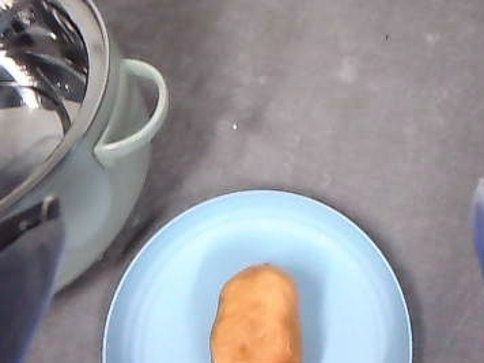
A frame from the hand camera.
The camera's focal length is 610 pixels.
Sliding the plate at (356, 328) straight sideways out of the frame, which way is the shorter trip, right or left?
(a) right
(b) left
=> (a) right
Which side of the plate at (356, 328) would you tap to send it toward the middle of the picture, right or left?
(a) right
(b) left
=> (a) right
